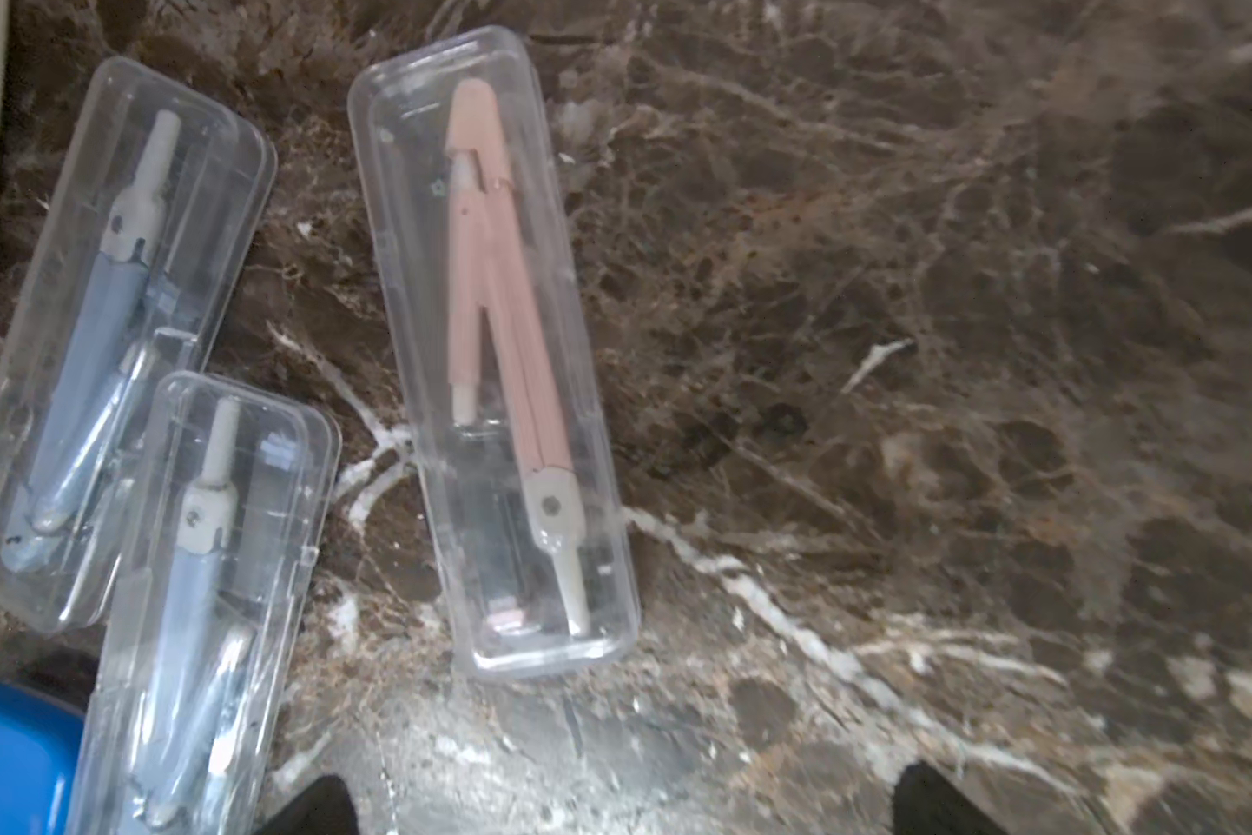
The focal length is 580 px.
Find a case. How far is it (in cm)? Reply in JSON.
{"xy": [446, 109], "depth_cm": 13.7}
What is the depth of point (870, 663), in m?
0.14
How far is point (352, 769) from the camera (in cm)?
16.3
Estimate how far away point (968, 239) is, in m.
0.13
